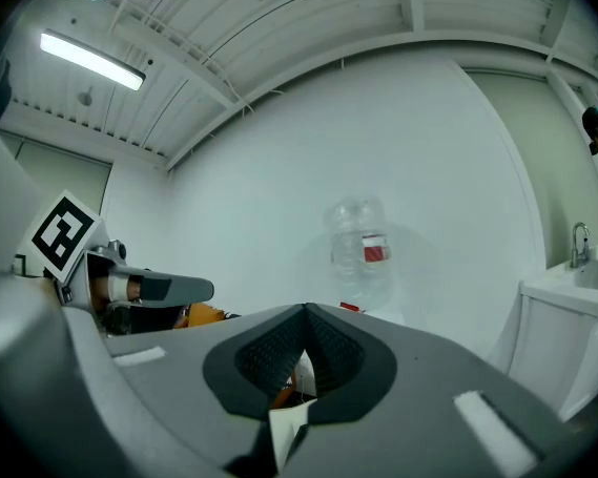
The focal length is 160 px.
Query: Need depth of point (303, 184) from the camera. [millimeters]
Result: 1046 mm
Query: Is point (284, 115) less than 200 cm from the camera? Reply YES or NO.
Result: YES
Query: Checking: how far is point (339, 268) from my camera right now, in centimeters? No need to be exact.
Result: 61 cm
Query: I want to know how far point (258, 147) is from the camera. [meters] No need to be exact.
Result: 1.31 m
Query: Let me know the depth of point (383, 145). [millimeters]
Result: 794 mm
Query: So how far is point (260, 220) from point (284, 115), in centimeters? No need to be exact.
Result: 99 cm
